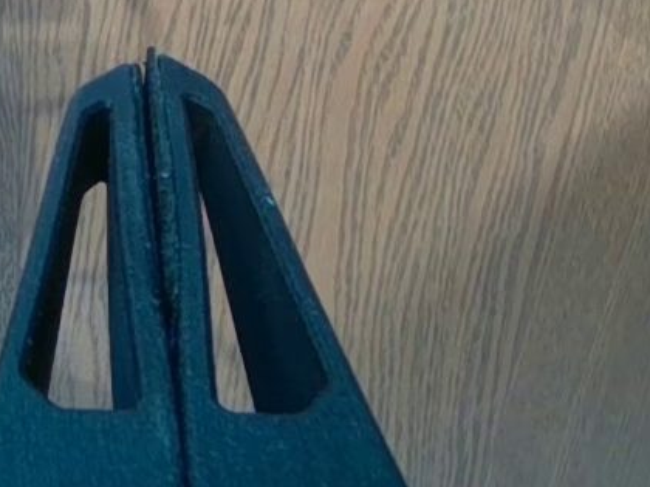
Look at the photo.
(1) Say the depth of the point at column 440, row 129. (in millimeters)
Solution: 485 mm or so.
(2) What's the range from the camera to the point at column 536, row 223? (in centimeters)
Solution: The camera is 52.2 cm from the point at column 536, row 223.
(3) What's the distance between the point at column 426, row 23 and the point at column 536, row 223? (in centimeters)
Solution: Somewhere around 12.1 cm.
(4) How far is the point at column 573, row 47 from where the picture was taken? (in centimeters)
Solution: Around 48.2 cm.
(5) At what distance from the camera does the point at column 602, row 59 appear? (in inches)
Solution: I'd estimate 19.3 in.
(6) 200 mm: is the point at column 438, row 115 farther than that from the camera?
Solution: yes
